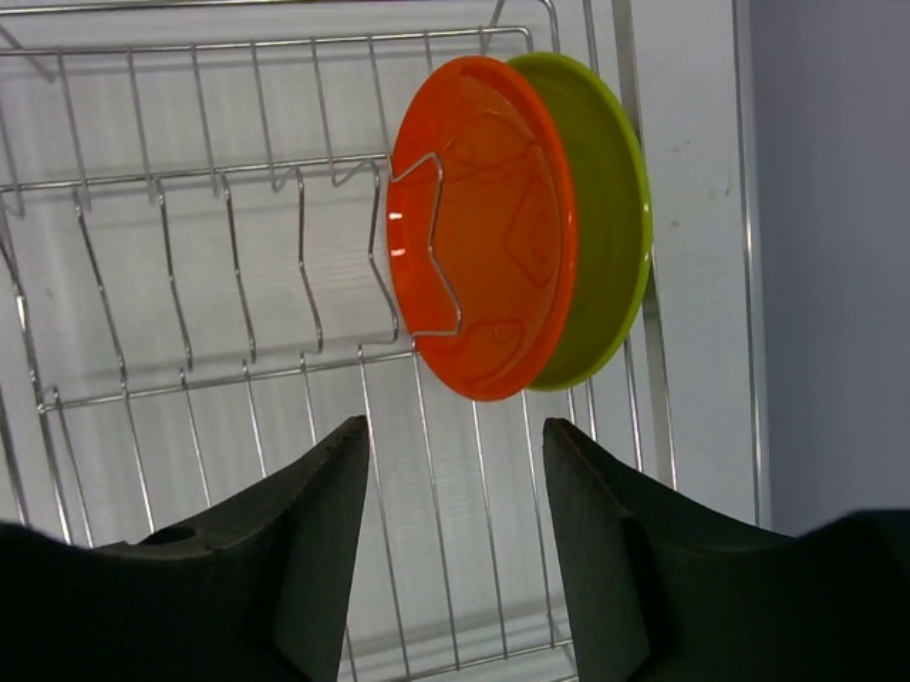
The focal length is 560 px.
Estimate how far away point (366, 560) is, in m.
0.337
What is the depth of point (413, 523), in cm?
34.1
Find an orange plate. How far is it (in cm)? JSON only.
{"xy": [506, 226], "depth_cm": 24.4}
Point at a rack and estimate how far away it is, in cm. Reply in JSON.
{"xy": [181, 155], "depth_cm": 29.9}
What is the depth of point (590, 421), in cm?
35.5
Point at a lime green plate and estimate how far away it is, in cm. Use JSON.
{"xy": [592, 124], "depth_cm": 21.5}
